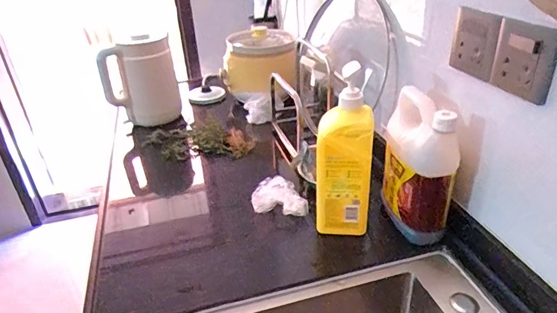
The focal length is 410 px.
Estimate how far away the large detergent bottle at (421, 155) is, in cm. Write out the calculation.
Endpoints: (422, 92), (414, 244)
Actual size ≈ 24.6 cm
Size in pixels = √((422 − 414)² + (244 − 92)²) = 152 px
Depth = focal length × actual size / size in pixels = 410 × 24.6 / 152 = 66.4 cm
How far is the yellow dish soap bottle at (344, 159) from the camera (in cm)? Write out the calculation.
Endpoints: (351, 61), (339, 235)
Actual size ≈ 27.6 cm
Size in pixels = √((351 − 339)² + (235 − 61)²) = 174 px
Depth = focal length × actual size / size in pixels = 410 × 27.6 / 174 = 65.0 cm
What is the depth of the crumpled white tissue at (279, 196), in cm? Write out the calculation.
Endpoints: (250, 201), (307, 201)
Actual size ≈ 10.7 cm
Size in pixels = 307 − 250 = 57 px
Depth = focal length × actual size / size in pixels = 410 × 10.7 / 57 = 77.0 cm
